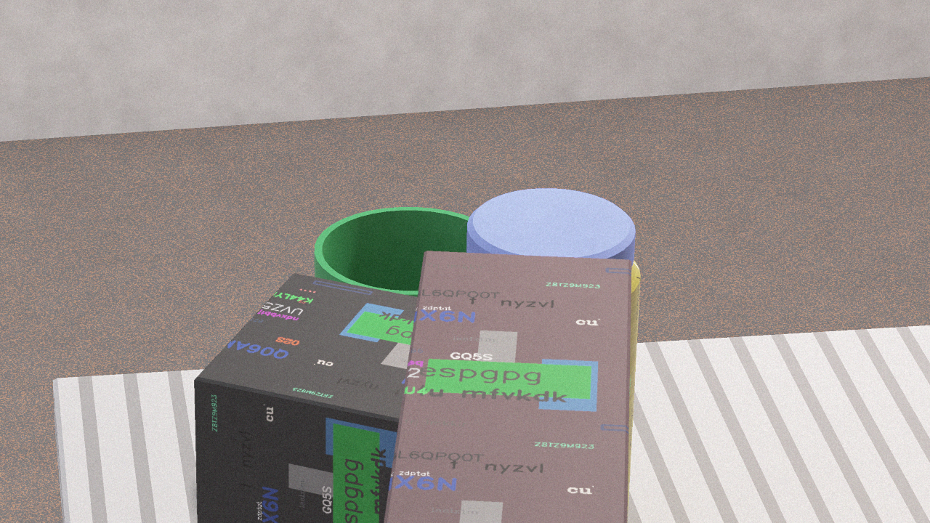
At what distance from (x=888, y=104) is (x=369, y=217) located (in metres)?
2.463

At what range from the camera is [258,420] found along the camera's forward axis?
2.806 feet

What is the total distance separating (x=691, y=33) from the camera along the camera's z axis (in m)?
3.614

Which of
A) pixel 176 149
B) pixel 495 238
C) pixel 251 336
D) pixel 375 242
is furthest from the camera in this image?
pixel 176 149

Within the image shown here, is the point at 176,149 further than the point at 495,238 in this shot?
Yes

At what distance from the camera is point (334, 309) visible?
2.934 feet

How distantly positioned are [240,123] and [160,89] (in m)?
0.104

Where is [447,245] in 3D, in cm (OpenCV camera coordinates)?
(-0.7, -0.7, 124.1)

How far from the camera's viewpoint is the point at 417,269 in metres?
1.250

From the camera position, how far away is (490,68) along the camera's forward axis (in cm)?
358.0

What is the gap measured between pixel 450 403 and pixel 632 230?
39.9cm

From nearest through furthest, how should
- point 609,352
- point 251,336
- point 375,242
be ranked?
1. point 609,352
2. point 251,336
3. point 375,242

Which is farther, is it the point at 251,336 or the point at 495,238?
the point at 495,238

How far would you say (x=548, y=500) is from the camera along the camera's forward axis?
0.678 meters

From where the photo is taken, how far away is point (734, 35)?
11.898 feet

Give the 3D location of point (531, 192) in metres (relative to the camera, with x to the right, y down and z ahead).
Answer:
(0.024, -0.025, 1.131)

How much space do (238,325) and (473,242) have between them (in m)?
2.031

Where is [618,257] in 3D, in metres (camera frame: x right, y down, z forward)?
(0.055, -0.001, 1.094)

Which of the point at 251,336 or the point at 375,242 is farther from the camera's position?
the point at 375,242

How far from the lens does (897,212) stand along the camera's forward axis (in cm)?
337.7

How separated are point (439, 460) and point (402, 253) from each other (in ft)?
1.824

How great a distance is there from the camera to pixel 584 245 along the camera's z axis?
109.3cm

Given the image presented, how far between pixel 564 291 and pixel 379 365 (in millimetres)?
112
